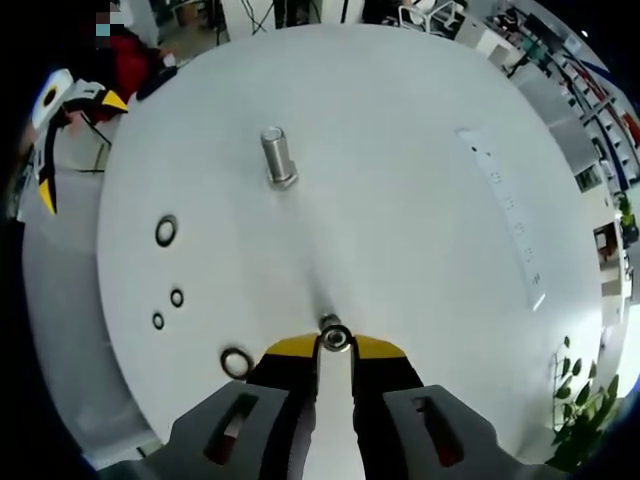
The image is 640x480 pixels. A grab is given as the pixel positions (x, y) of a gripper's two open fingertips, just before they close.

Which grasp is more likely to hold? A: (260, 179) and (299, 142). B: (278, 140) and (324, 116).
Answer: A

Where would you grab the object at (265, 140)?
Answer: [[268, 186], [291, 133]]

